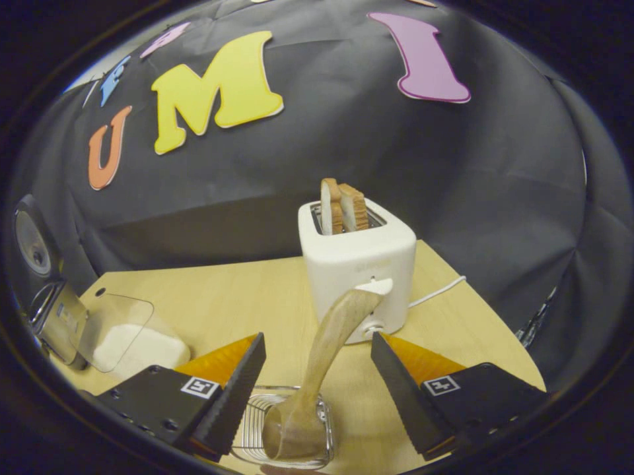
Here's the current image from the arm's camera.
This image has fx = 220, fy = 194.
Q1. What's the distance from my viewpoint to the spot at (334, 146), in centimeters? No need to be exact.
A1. 36 cm.

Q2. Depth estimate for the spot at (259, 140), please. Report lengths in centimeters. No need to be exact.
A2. 37 cm.

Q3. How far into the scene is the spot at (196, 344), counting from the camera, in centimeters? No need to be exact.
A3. 27 cm.

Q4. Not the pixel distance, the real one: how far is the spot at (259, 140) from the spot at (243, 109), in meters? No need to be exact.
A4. 0.09 m.

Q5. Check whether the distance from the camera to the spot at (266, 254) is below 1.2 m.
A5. Yep.

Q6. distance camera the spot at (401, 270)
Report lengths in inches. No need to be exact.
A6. 8 in.

